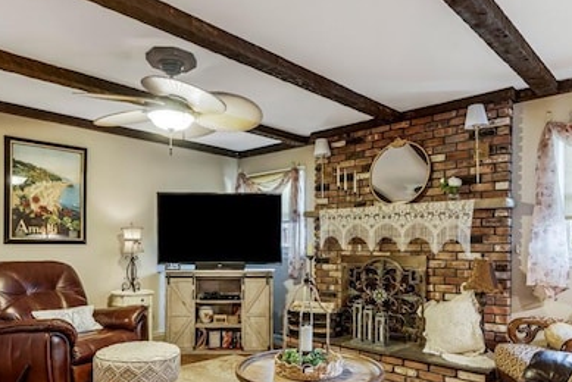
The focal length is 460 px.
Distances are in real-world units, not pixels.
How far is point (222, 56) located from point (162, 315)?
326 centimetres

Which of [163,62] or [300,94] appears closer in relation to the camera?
[163,62]

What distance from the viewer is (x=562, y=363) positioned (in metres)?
2.15

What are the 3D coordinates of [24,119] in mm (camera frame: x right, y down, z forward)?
(-2378, -633, 4237)

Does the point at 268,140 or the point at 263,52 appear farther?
the point at 268,140

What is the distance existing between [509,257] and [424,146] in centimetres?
120

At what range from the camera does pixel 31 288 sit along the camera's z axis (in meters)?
3.67

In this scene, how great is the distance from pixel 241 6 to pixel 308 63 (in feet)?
2.73

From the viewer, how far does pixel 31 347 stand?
2972 mm

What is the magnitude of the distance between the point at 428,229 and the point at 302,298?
1619mm

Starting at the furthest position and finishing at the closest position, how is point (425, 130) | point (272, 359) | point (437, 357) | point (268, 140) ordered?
point (268, 140), point (425, 130), point (437, 357), point (272, 359)

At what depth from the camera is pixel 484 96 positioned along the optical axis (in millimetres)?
3726

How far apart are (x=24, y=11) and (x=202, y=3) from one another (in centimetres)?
95

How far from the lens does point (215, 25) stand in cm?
262

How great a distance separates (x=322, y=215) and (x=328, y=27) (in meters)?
2.36

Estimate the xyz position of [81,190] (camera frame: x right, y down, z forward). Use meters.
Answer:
(-2.02, 0.01, 4.54)

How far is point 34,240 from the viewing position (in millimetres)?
4174

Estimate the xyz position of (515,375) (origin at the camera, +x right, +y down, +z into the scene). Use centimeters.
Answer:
(142, 114, 271)

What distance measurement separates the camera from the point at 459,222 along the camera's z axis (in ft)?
12.3

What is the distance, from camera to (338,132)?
4802 mm

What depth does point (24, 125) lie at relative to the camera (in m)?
4.24

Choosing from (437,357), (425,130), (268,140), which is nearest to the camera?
(437,357)

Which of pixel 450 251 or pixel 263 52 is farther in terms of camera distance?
pixel 450 251
